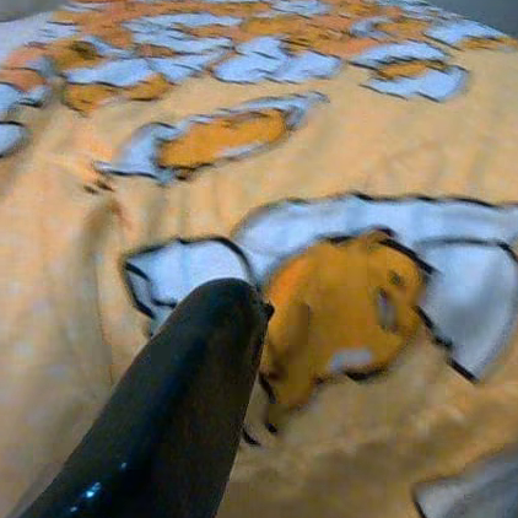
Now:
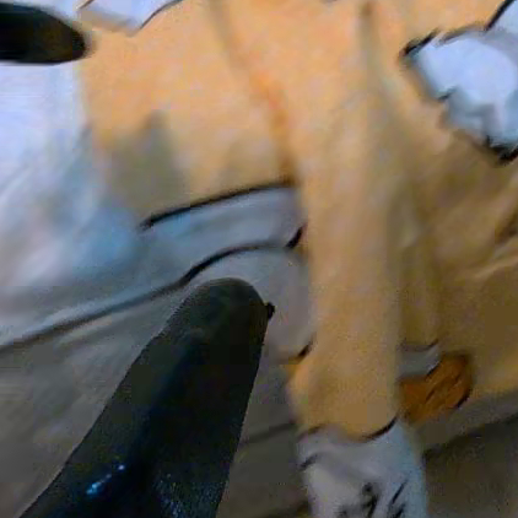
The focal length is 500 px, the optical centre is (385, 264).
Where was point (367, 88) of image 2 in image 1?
[68, 299]
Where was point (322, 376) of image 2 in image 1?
out of view
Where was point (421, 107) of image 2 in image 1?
[130, 314]
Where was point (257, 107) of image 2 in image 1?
out of view
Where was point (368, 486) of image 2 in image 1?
out of view
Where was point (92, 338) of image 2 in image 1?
out of view
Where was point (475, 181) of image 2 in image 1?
hidden
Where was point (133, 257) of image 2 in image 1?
out of view
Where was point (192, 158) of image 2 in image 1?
out of view
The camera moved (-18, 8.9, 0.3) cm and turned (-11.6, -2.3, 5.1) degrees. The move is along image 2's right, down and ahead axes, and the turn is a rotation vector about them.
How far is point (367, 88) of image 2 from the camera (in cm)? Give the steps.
In image 1: (68, 299)
Lens distortion: small
Corrected for the turn = (68, 299) rotated by (11.6, 2.3, -5.1) degrees = (95, 225)
Shift in x = 95 − 367 = -272 px
Pixels from centre = 95 − 385 = -290 px
Depth = (focal length × move right − pixels from centre × move ahead) / shift = (500 × (-18) − (-290) × 0.3) / (-272) = (-9000 − (-87)) / (-272) = -8913 / (-272) = 32.8 cm
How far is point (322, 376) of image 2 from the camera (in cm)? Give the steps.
In image 1: out of view, so can't triangulate
Estimated depth ≈ 35.7 cm
